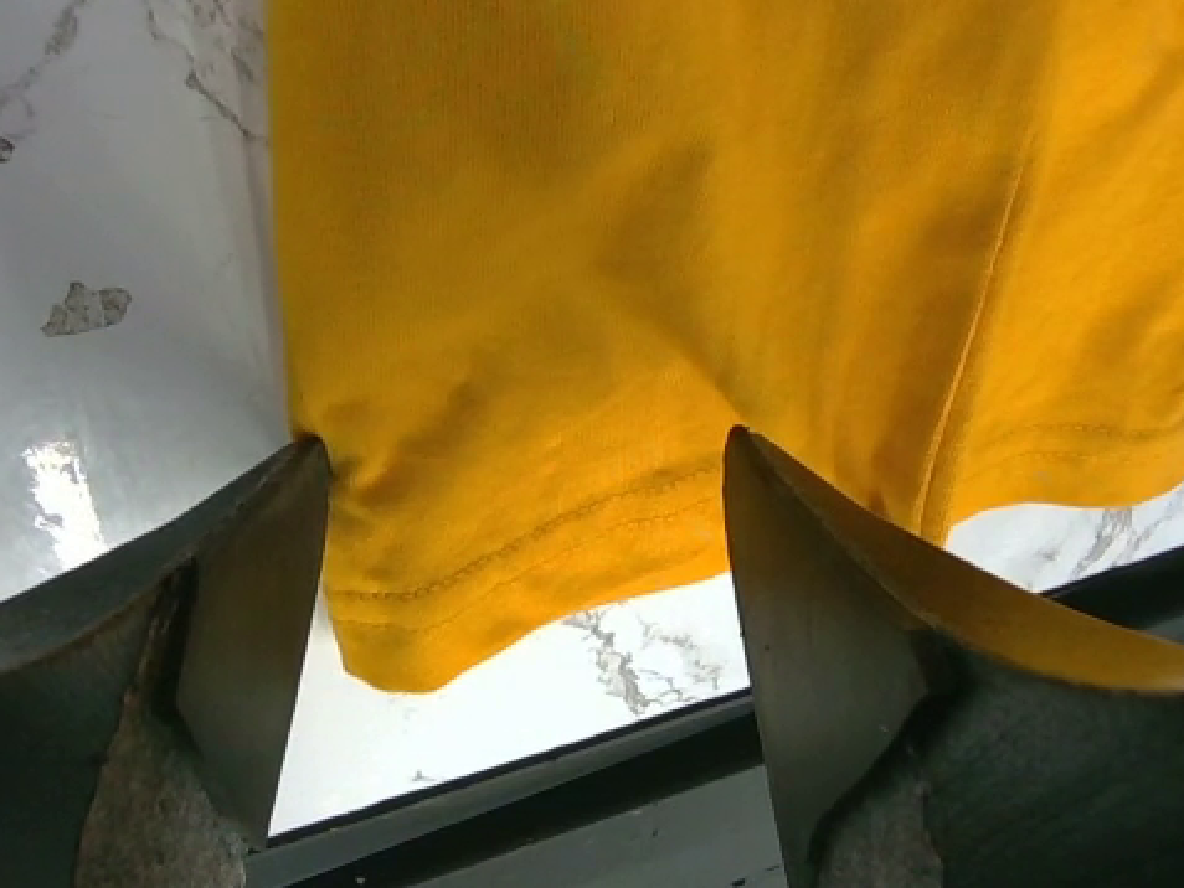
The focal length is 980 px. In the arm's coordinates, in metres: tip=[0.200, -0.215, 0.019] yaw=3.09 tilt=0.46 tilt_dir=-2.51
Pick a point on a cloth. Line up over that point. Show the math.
Cloth: at (832, 95)
Spot straight below the gripper: (505, 432)
Error right in the picture ≈ 0.054 m
Error up in the picture ≈ 0.048 m
Picture right, in the arm's axes = (cos(yaw), sin(yaw)) = (cos(3.09), sin(3.09)) = (-0.999, 0.052)
Picture up, in the arm's axes = (-sin(yaw), cos(yaw)) = (-0.052, -0.999)
Move = error right · picture right + error up · picture up = 0.054 · (-0.999, 0.052) + 0.048 · (-0.052, -0.999) = (-0.056, -0.045) m
Goal = tip + move = (0.200, -0.215) + (-0.056, -0.045) = (0.144, -0.260) m
Length of the move = √((-0.056)² + (-0.045)²) = 0.072 m
Lined up before moving (within 0.02 m)? 0.072 ≥ 0.02, so no
